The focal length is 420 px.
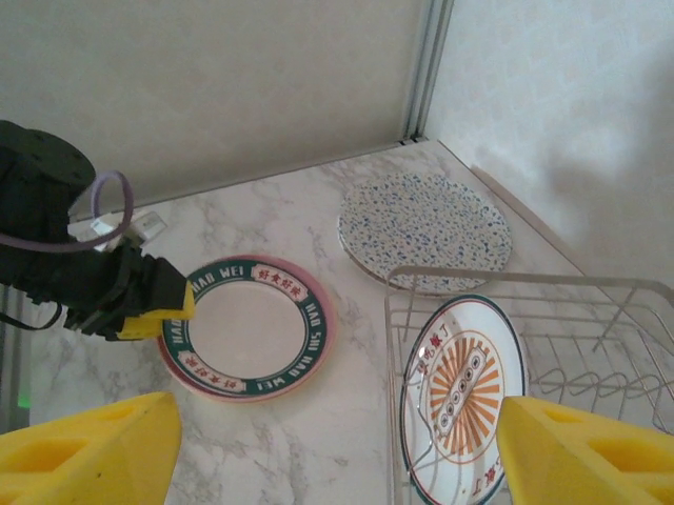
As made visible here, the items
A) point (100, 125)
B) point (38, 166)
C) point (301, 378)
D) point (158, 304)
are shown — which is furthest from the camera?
point (100, 125)

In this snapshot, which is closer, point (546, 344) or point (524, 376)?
point (524, 376)

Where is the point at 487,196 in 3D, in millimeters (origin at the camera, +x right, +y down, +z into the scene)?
(255, -102, 701)

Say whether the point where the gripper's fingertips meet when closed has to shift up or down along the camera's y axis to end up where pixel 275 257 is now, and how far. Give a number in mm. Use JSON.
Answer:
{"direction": "up", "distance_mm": 34}

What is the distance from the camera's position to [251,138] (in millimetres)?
724

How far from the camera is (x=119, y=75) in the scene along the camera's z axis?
0.56 meters

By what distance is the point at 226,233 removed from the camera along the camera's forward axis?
61.2 cm

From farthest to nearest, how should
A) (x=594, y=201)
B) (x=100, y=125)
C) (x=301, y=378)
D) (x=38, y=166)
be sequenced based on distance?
(x=100, y=125) → (x=594, y=201) → (x=301, y=378) → (x=38, y=166)

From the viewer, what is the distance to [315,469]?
0.40m

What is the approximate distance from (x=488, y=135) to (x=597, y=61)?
0.697ft

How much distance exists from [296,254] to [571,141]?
40.2cm

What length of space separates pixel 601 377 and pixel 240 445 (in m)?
0.42

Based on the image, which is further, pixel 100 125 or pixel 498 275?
pixel 100 125

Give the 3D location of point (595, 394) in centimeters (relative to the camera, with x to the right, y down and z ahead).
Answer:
(29.5, 15.8, 46.8)

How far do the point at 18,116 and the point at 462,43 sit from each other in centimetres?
66.7

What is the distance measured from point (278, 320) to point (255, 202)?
23.5 cm

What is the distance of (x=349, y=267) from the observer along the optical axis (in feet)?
1.90

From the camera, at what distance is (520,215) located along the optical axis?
0.67m

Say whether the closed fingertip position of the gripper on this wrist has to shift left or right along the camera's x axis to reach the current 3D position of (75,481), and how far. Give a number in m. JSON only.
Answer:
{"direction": "left", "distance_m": 0.038}

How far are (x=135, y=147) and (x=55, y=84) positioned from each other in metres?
0.13

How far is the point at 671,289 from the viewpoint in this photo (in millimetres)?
484

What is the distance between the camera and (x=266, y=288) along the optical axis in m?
0.53

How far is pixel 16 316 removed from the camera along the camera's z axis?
49.8 cm

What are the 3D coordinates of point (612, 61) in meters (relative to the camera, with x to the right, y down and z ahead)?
(0.316, -0.223, 0.471)

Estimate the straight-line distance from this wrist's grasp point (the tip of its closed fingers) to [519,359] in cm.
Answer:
24.9

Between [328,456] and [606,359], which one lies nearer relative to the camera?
[328,456]

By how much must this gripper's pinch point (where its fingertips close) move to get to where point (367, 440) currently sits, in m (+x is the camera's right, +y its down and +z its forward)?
(0.030, 0.153, 0.329)
